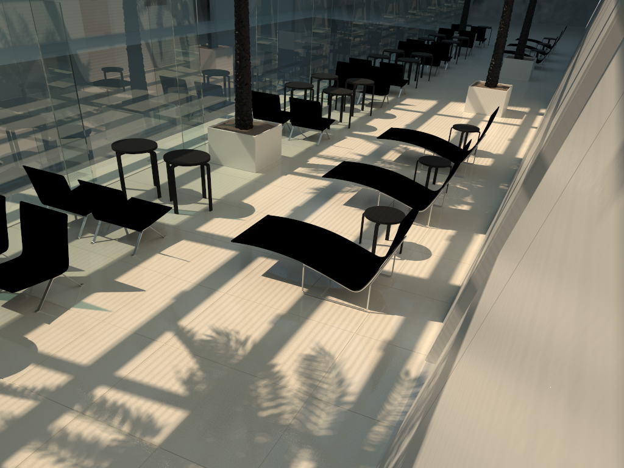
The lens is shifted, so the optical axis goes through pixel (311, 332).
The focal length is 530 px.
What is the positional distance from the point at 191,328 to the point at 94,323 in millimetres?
1026

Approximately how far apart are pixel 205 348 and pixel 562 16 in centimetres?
4306

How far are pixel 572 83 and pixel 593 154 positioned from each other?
14.4 ft

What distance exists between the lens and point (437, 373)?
7.88ft

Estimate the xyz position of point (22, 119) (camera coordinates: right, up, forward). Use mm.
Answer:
(-3852, 2841, 7062)

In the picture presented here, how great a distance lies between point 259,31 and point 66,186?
266 inches

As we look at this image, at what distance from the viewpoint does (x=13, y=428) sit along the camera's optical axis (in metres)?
4.39

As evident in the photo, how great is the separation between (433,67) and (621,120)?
71.3ft

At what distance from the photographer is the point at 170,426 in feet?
14.7

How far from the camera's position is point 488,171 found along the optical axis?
1042 cm

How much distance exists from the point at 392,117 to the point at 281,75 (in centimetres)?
294

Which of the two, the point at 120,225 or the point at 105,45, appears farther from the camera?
the point at 105,45

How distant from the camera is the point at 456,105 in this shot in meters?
15.0

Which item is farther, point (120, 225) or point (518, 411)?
point (120, 225)

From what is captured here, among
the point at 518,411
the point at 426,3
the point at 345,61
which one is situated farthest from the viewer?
the point at 426,3

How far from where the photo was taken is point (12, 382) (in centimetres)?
484

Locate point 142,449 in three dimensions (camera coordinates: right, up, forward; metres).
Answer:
(-1.37, -0.94, 4.28)

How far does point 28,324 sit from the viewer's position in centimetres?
555

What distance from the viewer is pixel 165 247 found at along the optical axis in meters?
7.11

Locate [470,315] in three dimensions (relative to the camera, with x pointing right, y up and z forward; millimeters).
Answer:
(666, 73, 2228)

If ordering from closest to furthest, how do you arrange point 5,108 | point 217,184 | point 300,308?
1. point 300,308
2. point 5,108
3. point 217,184

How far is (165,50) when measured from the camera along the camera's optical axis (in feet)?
29.8

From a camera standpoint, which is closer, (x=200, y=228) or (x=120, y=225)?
(x=120, y=225)
